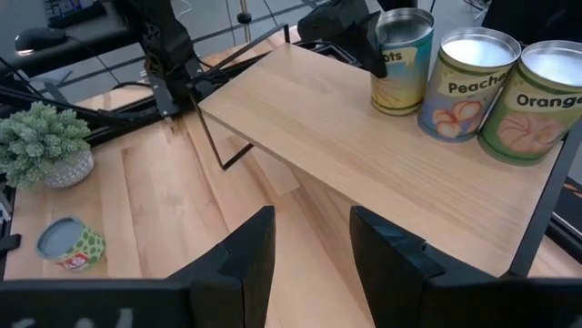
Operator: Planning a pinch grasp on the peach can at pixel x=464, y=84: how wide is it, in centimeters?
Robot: about 6.5 centimeters
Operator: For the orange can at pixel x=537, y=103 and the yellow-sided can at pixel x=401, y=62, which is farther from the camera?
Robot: the yellow-sided can
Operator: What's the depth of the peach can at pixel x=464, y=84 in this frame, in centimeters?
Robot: about 27.3 centimeters
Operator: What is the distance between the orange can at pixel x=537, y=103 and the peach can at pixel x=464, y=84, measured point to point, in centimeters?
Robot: about 5.9 centimeters
